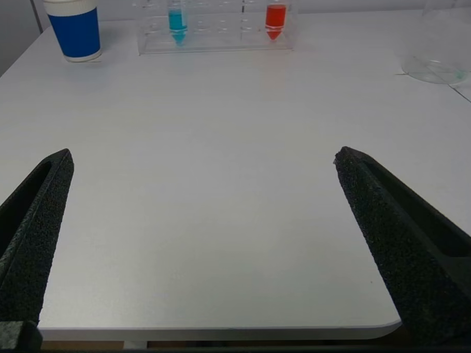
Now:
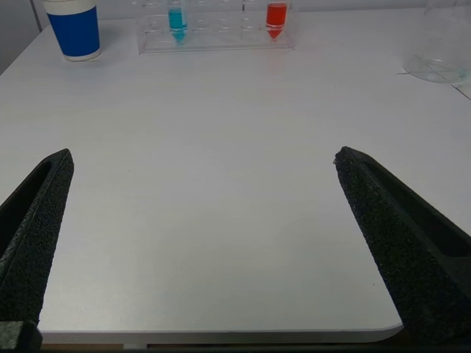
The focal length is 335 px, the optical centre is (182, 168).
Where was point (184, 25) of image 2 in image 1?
[184, 26]
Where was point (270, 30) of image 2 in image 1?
[270, 32]
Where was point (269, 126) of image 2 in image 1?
[268, 126]
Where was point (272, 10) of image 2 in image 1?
[272, 11]
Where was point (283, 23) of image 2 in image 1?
[282, 24]
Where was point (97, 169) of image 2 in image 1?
[98, 169]
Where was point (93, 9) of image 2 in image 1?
[94, 10]
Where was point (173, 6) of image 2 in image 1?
[173, 7]
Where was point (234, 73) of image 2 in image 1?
[234, 74]
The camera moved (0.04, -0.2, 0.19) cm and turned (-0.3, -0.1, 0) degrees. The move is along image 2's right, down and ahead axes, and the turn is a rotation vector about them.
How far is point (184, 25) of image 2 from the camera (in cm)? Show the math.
Match in image 1: (184, 26)
Lens distortion: small
With the camera's turn undone = (184, 26) rotated by (0.3, 0.1, 0) degrees = (185, 24)
Shift in x = 185 - 184 = 1 px, too small to triangulate
Depth: about 50.3 cm
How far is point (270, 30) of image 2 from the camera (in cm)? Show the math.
Match in image 1: (270, 32)
Lens distortion: small
With the camera's turn undone = (270, 32) rotated by (0.3, 0.1, 0) degrees = (271, 30)
Shift in x = 271 - 270 = 1 px, too small to triangulate
Depth: about 48.9 cm
